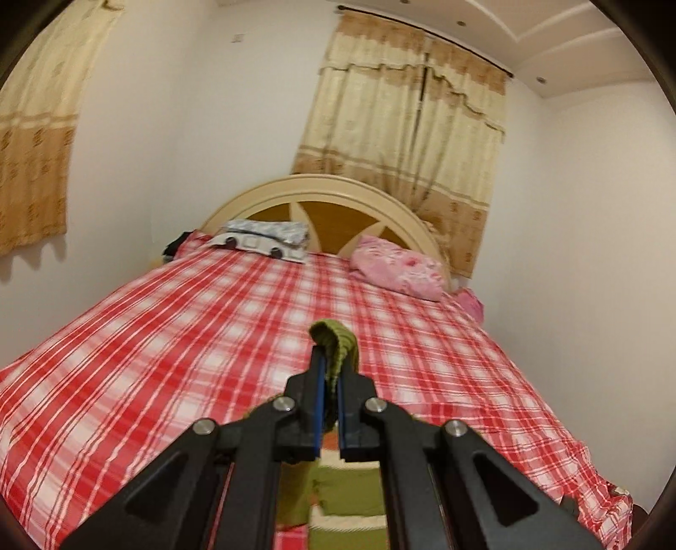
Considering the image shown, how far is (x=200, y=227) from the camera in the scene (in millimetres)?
1676

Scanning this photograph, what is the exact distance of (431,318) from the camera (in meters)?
1.118

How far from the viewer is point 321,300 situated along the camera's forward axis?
3.367ft

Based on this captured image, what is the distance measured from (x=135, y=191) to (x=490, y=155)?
8.682 feet

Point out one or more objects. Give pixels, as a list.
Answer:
- cuff [335,345]

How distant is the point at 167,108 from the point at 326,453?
7.255ft

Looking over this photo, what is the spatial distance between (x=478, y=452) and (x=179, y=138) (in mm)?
2206

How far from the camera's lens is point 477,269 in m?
1.894

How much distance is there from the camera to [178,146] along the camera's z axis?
59.14 inches

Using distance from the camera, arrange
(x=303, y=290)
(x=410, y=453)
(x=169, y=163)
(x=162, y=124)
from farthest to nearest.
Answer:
(x=169, y=163), (x=162, y=124), (x=303, y=290), (x=410, y=453)

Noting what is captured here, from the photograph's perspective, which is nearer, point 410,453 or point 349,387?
point 410,453

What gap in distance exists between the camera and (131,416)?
31.9 cm

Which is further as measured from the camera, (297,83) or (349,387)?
(297,83)

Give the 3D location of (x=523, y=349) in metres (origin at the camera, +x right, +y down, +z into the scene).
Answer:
(1.566, 0.494, 1.620)

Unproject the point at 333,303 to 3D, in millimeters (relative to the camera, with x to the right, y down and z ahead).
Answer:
(12, 61, 1022)

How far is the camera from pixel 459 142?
59.34 inches

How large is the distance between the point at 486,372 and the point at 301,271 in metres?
0.963

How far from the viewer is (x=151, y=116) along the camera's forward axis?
1166mm
